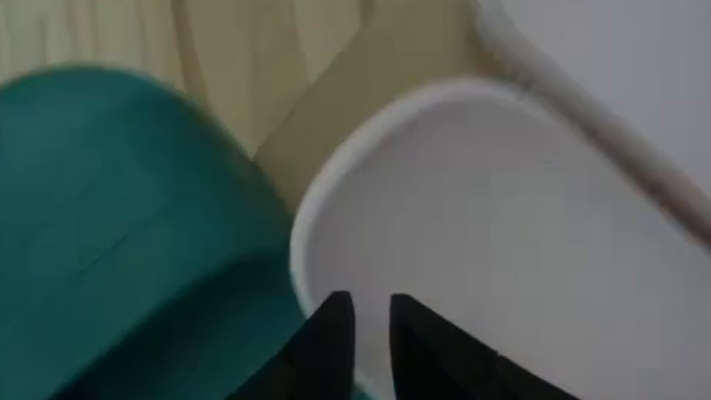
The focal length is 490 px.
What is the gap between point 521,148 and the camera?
14.0cm

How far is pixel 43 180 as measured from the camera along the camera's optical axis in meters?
0.130

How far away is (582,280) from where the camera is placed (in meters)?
0.138

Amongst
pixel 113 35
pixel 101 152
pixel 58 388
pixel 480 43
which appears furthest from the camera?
pixel 113 35

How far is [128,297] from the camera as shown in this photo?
11.0 cm

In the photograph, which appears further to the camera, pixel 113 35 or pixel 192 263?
pixel 113 35

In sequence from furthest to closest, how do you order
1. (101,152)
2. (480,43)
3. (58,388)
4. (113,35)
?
(113,35), (480,43), (101,152), (58,388)

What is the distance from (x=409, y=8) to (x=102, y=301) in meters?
0.139

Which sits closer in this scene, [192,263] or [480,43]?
[192,263]

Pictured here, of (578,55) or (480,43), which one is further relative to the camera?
(480,43)

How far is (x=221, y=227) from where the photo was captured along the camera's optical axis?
0.120 meters

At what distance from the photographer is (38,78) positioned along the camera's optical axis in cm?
17.2

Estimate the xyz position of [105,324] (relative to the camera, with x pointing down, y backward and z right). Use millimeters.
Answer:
(29, -109, -58)

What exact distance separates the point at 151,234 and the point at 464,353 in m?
0.080

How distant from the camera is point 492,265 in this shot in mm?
139

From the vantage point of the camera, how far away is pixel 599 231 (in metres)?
0.139

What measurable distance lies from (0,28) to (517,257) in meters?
0.435

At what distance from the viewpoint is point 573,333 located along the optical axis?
0.136 meters

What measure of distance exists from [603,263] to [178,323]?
0.115 m

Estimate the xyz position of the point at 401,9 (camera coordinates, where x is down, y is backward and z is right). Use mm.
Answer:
(-67, -180, 16)

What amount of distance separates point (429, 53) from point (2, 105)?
0.154 meters

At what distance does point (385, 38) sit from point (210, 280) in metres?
0.107

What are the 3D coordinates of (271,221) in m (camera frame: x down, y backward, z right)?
(0.006, -0.131, -0.023)
